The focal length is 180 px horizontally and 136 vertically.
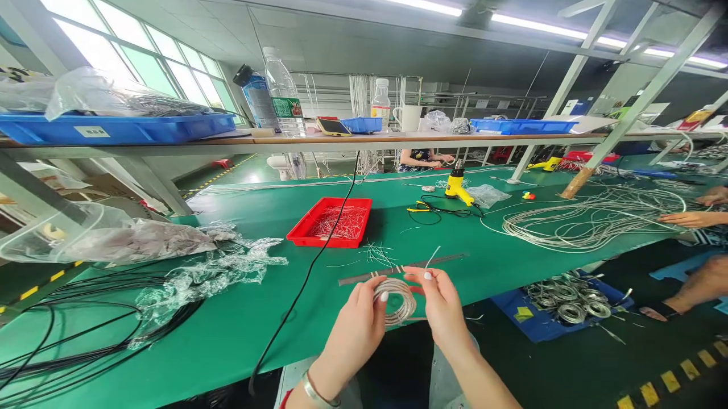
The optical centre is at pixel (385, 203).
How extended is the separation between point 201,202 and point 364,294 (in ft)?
3.759

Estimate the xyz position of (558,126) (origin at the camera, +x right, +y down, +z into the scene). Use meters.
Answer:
(0.700, -0.414, 0.742)

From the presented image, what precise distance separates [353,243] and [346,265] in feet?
0.339

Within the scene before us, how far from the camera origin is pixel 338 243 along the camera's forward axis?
627 millimetres

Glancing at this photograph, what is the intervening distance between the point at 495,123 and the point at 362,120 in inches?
21.54

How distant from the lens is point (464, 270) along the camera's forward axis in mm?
549

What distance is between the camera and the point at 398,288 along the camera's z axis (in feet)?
0.894

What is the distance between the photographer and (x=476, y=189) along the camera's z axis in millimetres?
1141

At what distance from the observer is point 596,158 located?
91.1 cm

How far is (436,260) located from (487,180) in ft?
3.615

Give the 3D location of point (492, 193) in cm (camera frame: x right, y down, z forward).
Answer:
(64.1, -7.7, 109.7)

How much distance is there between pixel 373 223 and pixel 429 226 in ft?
0.797

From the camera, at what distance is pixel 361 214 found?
2.754ft

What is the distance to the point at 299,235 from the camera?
2.145 ft

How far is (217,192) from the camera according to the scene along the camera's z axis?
3.493 ft

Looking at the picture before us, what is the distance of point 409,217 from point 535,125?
695mm

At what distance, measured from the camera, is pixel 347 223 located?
0.770 metres

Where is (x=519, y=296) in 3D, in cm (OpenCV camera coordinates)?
(73.9, 68.2, 101.1)
